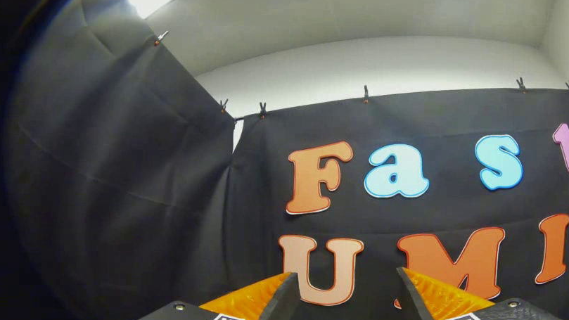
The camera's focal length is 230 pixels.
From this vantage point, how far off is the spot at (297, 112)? 1125 mm
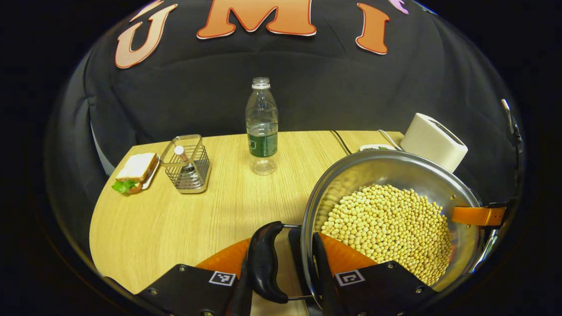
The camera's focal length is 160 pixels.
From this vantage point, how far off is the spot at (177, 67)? 297 mm
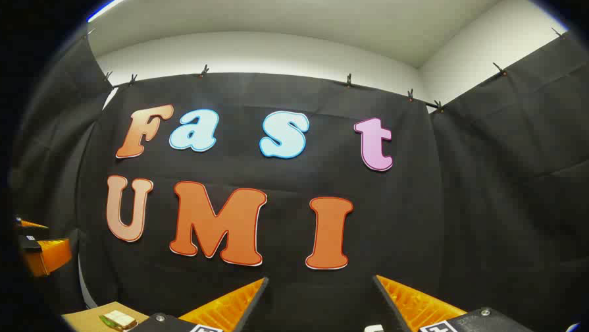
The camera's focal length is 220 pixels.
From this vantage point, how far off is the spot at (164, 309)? 507 mm
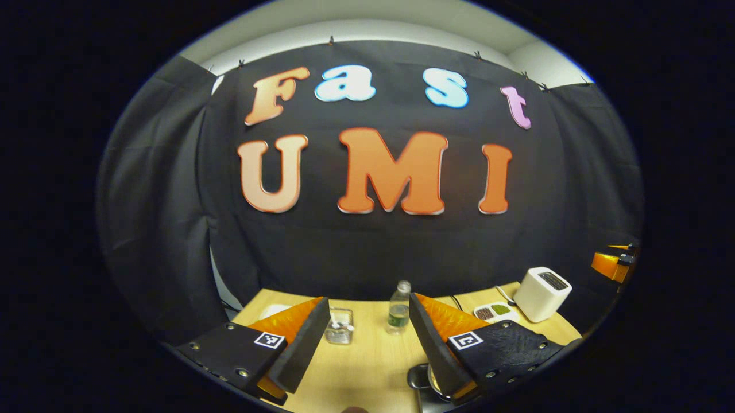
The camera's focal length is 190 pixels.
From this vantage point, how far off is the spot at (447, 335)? 71 mm
